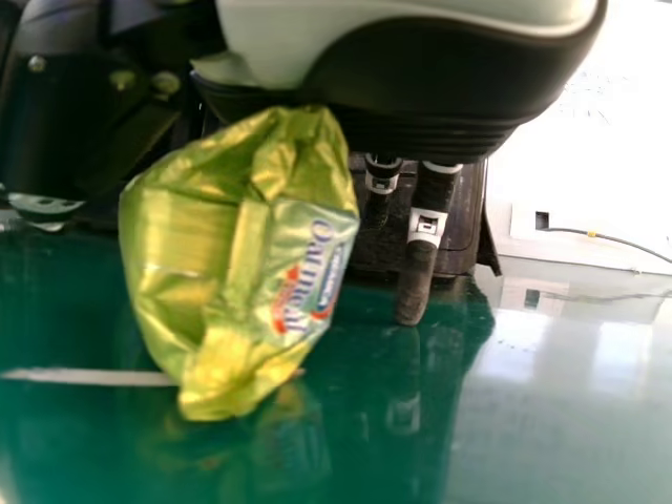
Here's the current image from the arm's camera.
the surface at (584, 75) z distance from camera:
84.2 cm.
